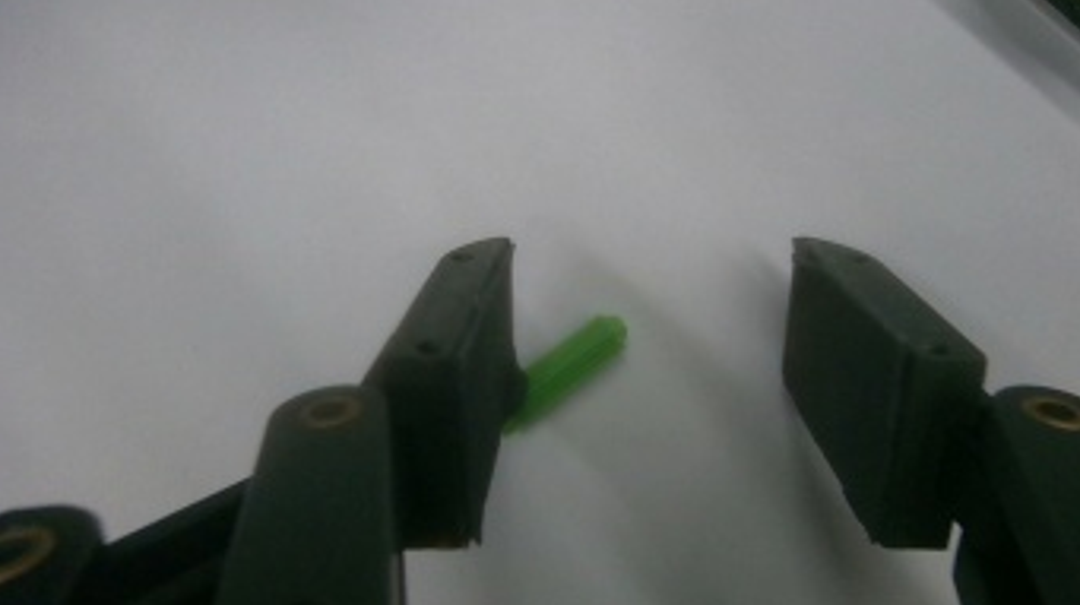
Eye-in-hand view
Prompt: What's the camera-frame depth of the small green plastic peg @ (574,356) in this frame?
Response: ~0.109m

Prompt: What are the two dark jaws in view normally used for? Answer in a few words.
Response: Gripping and holding objects

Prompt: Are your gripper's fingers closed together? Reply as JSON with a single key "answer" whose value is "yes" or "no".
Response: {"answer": "no"}

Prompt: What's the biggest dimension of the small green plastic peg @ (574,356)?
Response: ~0.022m

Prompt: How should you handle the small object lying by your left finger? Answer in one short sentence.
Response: Centre it between your fingers first, then close them gently around it.

